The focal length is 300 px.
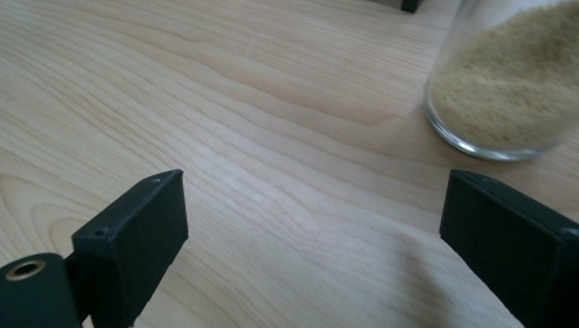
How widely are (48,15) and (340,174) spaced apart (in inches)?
9.96

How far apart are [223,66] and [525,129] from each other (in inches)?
5.98

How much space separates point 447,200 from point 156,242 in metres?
0.083

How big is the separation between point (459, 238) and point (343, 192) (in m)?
0.052

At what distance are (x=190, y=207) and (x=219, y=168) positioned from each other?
0.022 metres

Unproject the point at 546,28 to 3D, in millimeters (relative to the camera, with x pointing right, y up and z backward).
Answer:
(76, 40, -87)

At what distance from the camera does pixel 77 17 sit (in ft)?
0.723

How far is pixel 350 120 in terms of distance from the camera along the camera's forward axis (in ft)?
0.492

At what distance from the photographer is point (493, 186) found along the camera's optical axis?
0.255ft

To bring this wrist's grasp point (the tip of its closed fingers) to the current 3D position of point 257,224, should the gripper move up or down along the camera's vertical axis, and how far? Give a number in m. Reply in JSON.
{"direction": "down", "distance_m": 0.019}

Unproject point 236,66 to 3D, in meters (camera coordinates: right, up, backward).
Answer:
(-0.031, 0.058, -0.178)

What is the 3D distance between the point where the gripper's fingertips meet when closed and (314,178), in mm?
22

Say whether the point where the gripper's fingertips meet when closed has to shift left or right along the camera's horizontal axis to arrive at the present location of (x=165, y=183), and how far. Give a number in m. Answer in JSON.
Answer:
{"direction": "left", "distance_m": 0.042}

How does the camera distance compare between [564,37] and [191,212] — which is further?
[191,212]

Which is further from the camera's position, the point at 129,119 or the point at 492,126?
the point at 129,119

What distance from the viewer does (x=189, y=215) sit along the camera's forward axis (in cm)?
12.9

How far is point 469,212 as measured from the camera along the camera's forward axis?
81 mm

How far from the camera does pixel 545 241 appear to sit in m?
0.061

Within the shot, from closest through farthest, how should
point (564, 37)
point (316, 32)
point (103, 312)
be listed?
point (103, 312) < point (564, 37) < point (316, 32)

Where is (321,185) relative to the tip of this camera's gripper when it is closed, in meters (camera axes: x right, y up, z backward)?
(0.006, -0.003, -0.020)

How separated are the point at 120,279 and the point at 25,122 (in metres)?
0.161

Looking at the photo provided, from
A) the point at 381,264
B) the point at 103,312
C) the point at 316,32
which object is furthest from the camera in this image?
the point at 316,32

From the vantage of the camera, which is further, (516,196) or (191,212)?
(191,212)

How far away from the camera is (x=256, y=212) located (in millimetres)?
127

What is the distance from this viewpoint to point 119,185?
5.48 inches

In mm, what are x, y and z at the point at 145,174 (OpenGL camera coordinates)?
(-69, -5, -141)

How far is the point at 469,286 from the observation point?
4.19 inches
